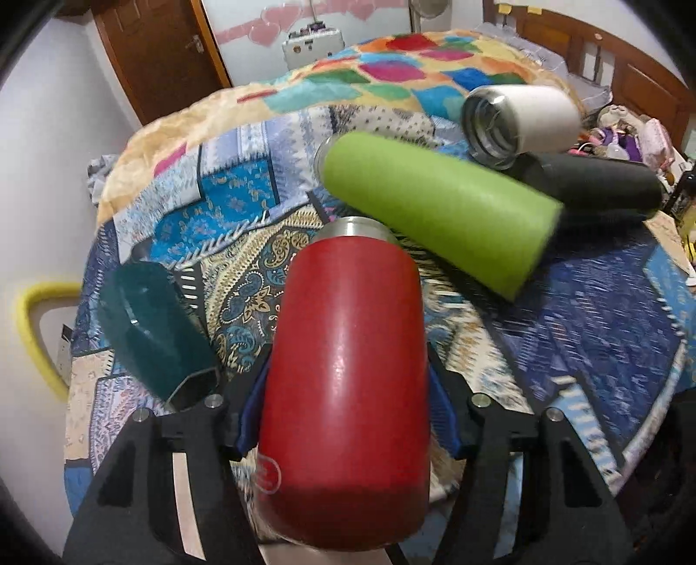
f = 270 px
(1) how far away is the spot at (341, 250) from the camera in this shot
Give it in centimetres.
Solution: Depth: 9.9 cm.
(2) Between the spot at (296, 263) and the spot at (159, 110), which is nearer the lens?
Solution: That would be the spot at (296, 263).
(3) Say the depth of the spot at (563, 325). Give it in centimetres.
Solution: Maybe 12.7 cm.
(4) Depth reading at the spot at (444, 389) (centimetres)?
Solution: It's 8.2 cm away.
